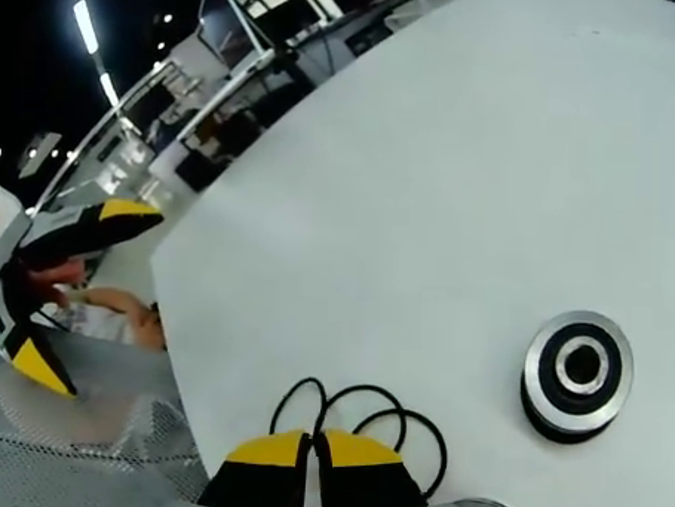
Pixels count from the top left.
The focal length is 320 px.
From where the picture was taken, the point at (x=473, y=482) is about 3.2 inches away.
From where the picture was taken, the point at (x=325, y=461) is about 3.0 inches away.
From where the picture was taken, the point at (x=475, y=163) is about 7.3 inches away.
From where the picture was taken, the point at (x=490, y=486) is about 3.0 inches away.
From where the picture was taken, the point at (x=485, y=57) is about 11.4 inches away.
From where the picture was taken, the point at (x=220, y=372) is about 7.3 inches away.
